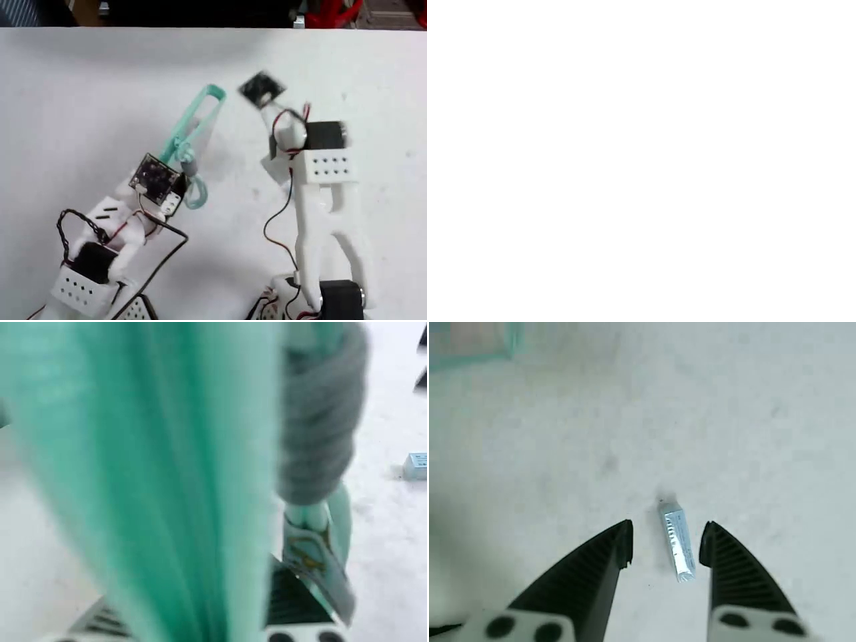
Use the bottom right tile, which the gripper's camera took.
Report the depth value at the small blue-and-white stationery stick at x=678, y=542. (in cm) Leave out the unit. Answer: 23.9
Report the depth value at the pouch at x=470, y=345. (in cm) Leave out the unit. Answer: 20.6
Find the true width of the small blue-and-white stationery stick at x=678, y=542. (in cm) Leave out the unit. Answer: 1.7
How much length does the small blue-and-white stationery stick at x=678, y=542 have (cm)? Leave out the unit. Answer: 7.0
